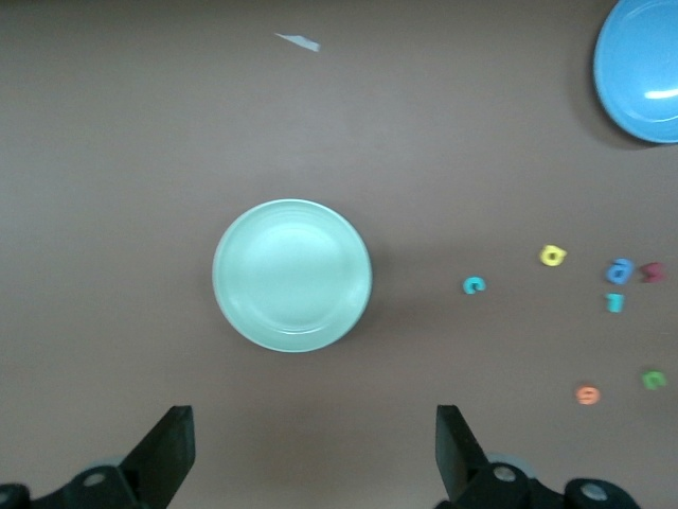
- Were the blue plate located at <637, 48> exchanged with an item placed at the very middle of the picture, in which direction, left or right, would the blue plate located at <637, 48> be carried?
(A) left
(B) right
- A
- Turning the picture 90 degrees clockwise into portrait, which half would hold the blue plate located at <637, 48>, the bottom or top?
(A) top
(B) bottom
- B
